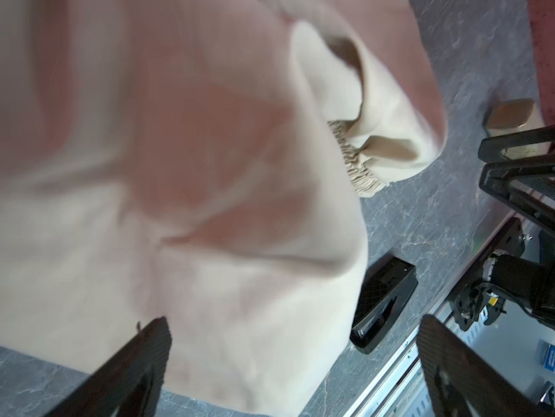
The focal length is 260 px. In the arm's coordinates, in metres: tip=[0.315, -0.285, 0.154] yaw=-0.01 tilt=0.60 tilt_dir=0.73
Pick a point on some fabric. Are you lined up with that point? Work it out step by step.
Fabric: at (97, 188)
Going straight down, the gripper lands at: (213, 234)
Offset right in the image ≈ -0.076 m
Offset up in the image ≈ 0.040 m
Image right, in the arm's axes = (cos(yaw), sin(yaw)) = (cos(-0.01), sin(-0.01)) = (1.000, -0.010)
Image up, in the arm's axes = (-sin(yaw), cos(yaw)) = (0.010, 1.000)
Move = offset right × image right + offset up × image up = -0.076 × (1.000, -0.010) + 0.040 × (0.010, 1.000) = (-0.076, 0.041) m
New position = tip + move = (0.315, -0.285) + (-0.076, 0.041) = (0.239, -0.244) m
Length of the move = √((-0.076)² + 0.041²) = 0.086 m
Lined up (within 0.02 m)? 0.086 ≥ 0.02, so no
